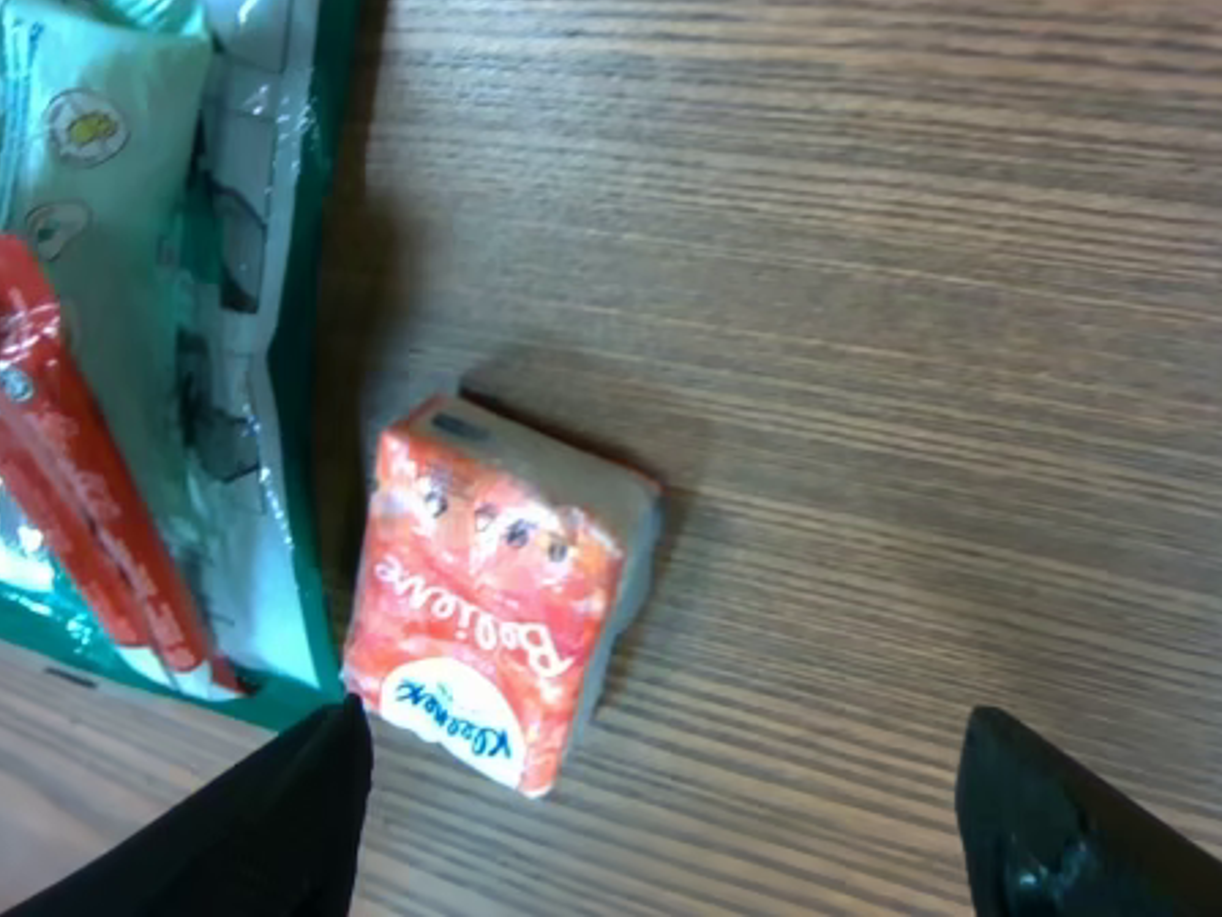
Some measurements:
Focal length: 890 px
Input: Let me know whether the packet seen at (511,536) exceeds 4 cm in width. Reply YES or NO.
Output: YES.
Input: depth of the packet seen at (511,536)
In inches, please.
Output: Depth: 6.5 in.
